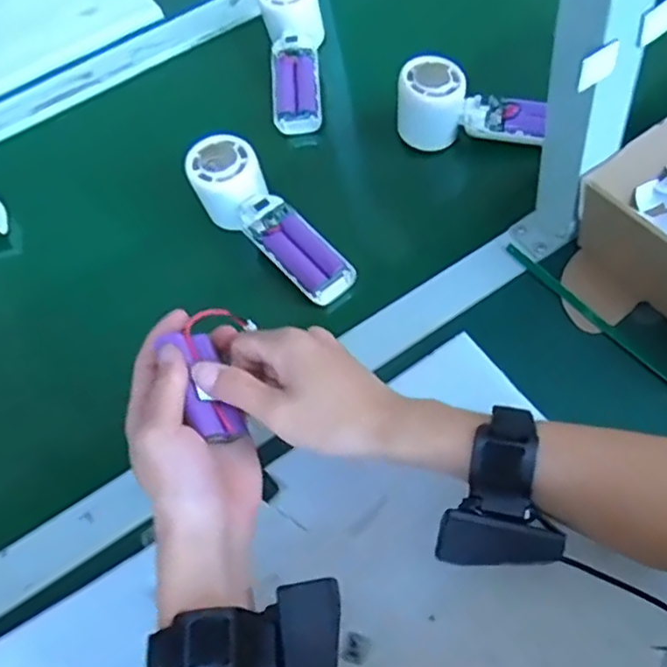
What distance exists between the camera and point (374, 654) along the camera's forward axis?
1.183 feet

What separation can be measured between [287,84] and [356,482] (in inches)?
15.95

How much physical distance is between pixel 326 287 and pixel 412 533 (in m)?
0.214

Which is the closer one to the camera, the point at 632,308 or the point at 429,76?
the point at 632,308

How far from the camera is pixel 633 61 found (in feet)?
1.302

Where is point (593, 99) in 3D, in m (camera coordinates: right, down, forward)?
(0.169, -0.148, 0.407)

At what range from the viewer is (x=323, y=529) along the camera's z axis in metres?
0.409

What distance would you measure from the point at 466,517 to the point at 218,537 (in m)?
0.135

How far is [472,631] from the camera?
34.9 cm

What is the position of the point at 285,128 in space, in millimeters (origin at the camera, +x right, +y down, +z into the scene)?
(-37, -184, 636)

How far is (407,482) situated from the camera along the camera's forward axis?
0.406 metres

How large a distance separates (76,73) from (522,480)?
0.644 meters

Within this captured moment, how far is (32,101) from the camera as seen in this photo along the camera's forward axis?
2.409ft

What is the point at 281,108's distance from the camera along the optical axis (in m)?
0.637

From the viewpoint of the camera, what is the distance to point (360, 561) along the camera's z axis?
15.48 inches

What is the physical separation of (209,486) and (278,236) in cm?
25.2

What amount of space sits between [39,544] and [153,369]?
176 mm

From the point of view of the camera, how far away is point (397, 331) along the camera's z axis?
58.6 cm

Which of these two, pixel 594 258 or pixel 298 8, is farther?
pixel 298 8

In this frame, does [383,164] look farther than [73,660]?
Yes

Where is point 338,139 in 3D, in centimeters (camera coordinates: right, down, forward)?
(1.5, -25.2, 90.3)

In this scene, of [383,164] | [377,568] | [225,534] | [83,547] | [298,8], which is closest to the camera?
[225,534]

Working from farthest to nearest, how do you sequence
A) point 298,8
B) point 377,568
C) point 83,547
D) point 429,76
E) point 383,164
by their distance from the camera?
point 383,164
point 298,8
point 429,76
point 83,547
point 377,568
